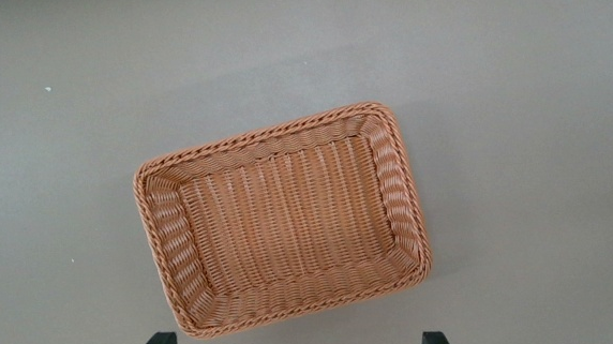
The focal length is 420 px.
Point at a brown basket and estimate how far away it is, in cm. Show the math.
Location: (294, 218)
Edge pixels: (155, 256), (413, 187)
Size in pixels = sqrt((413 - 155)**2 + (256 - 187)**2) = 267 px
True size ~ 33.9 cm
Depth = focal length * true size / size in pixels = 420 * 33.9 / 267 = 53.3 cm
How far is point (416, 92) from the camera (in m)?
0.567
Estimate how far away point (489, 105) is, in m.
0.569
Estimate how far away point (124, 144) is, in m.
0.574
